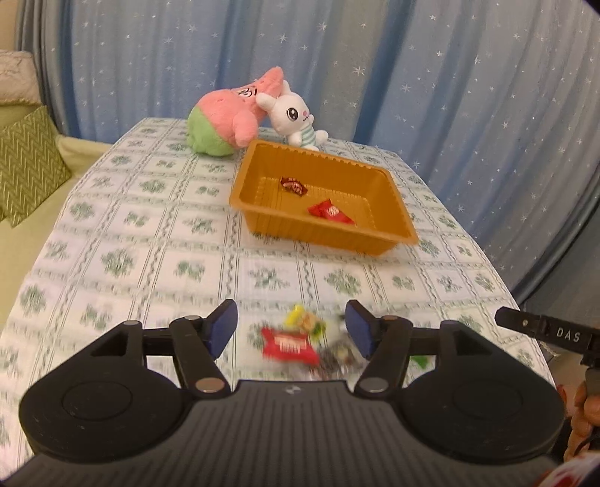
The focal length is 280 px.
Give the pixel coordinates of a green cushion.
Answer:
(26,161)

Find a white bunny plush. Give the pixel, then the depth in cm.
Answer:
[296,116], 54.8 cm

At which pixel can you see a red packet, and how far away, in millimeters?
[287,345], 241 millimeters

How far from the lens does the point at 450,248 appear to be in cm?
48.9

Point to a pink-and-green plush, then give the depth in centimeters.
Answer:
(225,124), 49.0 centimeters

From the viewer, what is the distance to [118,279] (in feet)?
0.949

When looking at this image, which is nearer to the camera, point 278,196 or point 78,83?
point 278,196

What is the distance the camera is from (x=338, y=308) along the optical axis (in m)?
0.336

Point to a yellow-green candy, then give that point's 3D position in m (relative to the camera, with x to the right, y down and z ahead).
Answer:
(304, 322), at (0.013, 0.094, 0.298)

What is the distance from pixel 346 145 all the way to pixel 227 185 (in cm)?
44.1

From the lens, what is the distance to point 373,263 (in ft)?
1.349

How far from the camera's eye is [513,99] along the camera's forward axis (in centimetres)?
62.3

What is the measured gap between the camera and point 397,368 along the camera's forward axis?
2.60 inches

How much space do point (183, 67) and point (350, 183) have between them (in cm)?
70.6

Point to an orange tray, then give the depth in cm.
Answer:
[323, 234], 38.4 cm

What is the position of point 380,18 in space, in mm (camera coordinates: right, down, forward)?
(237, -586, 551)

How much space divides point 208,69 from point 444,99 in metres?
0.791

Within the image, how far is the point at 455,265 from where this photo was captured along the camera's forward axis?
454 millimetres

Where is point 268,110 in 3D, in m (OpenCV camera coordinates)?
(-0.050, -0.262, 0.534)

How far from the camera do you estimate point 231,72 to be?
0.815 meters

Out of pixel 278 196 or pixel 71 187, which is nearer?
pixel 278 196

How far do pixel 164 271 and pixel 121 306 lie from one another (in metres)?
0.073

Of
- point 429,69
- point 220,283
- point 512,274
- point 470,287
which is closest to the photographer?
point 220,283
